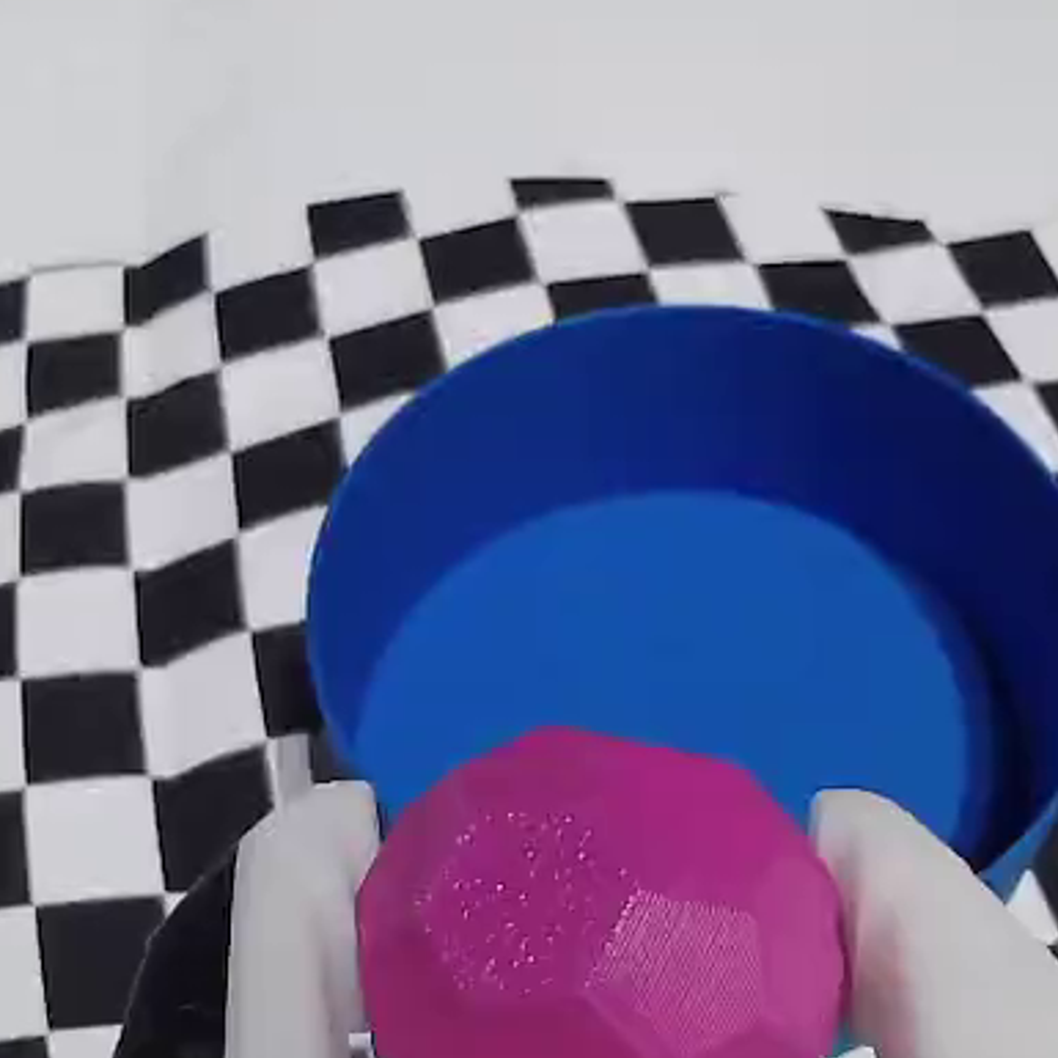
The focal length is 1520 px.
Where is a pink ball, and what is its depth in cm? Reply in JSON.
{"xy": [603, 935], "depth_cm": 9.8}
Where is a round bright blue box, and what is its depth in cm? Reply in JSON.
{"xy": [743, 537], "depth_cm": 24.0}
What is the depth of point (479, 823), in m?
0.11
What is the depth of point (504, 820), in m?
0.11
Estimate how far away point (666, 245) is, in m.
0.28
